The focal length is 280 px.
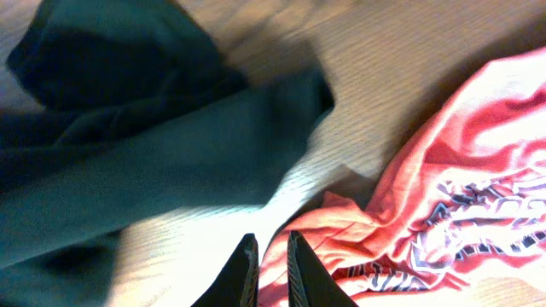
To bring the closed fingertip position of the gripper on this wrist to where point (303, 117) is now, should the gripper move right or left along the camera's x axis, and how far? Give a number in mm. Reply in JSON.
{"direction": "right", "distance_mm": 30}

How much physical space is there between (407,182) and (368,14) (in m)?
0.148

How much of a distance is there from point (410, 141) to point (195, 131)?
19.4cm

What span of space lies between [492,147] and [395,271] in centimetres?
14.5

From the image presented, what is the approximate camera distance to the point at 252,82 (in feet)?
0.843

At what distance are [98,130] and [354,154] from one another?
0.247 m

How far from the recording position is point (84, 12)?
9.83 inches

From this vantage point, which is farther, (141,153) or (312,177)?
(312,177)

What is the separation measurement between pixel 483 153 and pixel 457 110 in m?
0.044

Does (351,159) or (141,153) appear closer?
(141,153)

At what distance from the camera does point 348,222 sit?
256mm

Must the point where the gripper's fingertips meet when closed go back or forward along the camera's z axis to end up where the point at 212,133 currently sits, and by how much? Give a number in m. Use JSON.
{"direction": "forward", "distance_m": 0.152}

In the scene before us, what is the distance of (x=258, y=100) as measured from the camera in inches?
9.55

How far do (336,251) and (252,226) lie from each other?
8.8 cm

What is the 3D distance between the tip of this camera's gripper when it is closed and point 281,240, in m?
0.194

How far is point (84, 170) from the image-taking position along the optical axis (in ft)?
0.782

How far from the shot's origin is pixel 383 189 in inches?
10.08

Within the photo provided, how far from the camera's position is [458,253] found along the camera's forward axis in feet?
0.892

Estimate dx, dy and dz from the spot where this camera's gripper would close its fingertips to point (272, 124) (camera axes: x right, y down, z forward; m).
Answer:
(0.002, -0.060, 0.154)

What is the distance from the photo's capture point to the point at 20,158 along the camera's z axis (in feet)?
0.812

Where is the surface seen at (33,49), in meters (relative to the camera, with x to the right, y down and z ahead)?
(-0.227, -0.099, 0.263)

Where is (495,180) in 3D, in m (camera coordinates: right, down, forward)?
(0.205, 0.026, 0.250)

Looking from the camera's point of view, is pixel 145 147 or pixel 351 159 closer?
pixel 145 147

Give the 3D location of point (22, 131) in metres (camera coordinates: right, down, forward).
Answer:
(-0.250, -0.021, 0.277)

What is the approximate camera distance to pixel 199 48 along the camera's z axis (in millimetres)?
253
